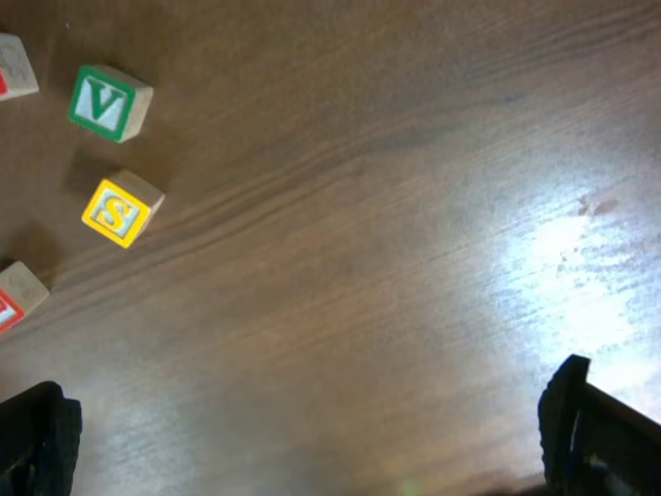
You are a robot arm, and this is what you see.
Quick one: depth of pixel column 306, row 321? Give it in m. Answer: 0.312 m
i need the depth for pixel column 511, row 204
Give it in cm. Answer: 28.9 cm
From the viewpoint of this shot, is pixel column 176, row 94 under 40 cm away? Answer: yes
